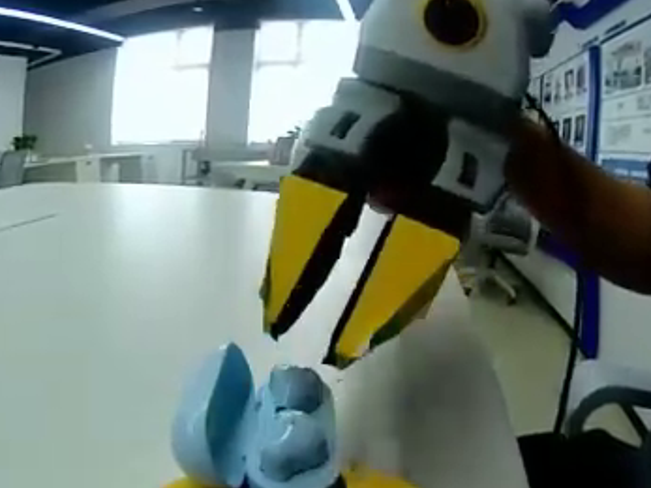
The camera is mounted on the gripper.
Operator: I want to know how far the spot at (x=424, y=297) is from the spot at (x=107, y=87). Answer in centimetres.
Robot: 637.5 centimetres
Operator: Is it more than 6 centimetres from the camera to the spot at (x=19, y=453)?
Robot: Yes
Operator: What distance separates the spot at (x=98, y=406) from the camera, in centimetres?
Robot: 13.7 centimetres
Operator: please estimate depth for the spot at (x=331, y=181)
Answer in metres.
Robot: 0.120 metres
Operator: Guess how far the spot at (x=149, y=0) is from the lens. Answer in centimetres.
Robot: 381.2 centimetres
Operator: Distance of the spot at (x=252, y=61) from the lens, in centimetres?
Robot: 473.9 centimetres
